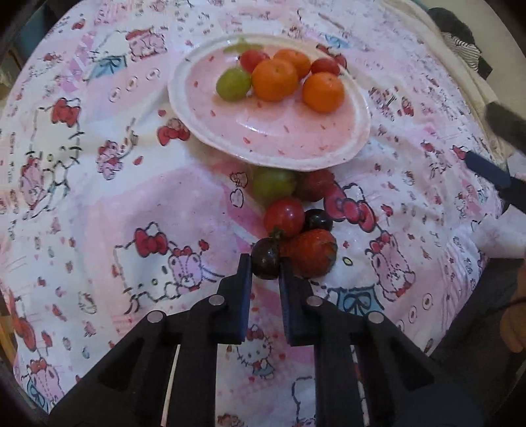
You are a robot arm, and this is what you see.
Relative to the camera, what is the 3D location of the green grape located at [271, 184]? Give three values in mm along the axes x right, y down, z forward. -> [5, -18, 138]
